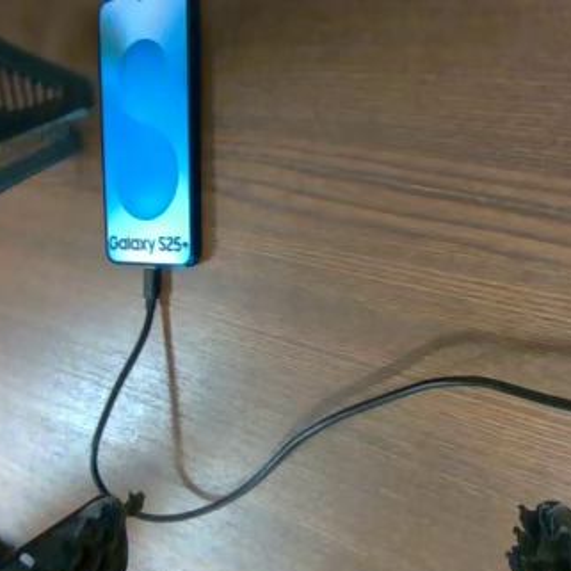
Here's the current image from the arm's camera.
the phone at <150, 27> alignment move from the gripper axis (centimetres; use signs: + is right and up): (-10.0, 8.6)
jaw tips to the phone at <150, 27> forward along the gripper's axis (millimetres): 299
